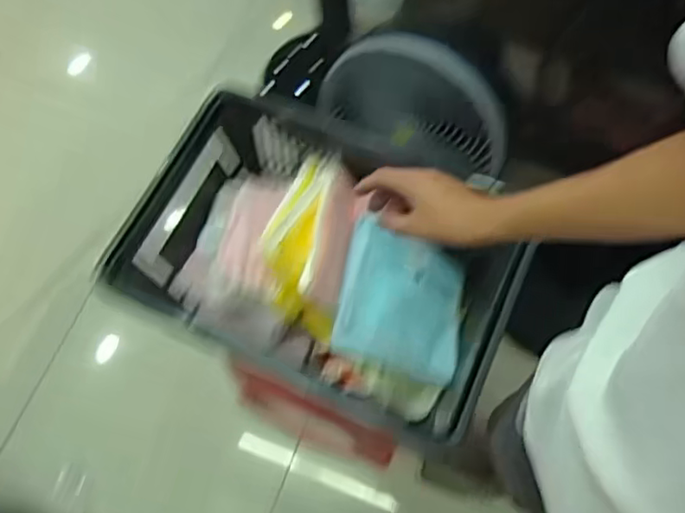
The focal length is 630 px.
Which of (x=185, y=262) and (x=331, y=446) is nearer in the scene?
(x=185, y=262)

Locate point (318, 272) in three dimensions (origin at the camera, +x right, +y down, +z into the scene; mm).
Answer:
(-28, 19, 762)

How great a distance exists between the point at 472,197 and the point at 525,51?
566 millimetres

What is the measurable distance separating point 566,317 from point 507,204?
0.785 metres

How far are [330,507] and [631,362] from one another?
4.056 feet

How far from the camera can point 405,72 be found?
76.7 cm

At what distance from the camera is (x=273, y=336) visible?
3.083 ft

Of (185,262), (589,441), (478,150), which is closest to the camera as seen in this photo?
(589,441)

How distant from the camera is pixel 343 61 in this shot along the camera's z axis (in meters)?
0.802

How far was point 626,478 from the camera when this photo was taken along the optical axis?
13.98 inches

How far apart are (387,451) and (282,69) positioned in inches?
54.82

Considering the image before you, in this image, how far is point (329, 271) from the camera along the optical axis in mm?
765

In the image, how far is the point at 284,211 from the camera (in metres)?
0.838

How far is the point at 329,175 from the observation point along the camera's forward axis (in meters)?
0.793

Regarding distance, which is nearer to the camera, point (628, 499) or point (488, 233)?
point (628, 499)

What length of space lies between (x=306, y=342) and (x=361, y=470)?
25.69 inches

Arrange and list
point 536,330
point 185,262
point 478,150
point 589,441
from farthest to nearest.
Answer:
point 536,330 → point 185,262 → point 478,150 → point 589,441

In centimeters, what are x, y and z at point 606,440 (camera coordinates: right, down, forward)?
(15.9, 11.0, 38.0)

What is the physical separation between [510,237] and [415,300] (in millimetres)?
278

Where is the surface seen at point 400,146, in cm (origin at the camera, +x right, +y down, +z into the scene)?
(7.9, -15.1, 84.8)

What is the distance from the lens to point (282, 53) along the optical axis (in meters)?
2.157

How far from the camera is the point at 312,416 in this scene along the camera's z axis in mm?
1491

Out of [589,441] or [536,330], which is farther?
[536,330]
